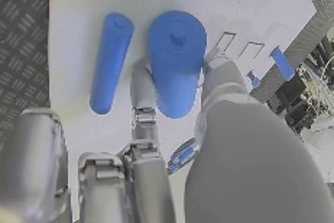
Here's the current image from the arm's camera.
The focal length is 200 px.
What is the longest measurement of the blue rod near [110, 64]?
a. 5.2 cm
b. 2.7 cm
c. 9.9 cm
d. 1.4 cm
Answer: a
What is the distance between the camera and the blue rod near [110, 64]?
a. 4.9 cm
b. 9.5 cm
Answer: b
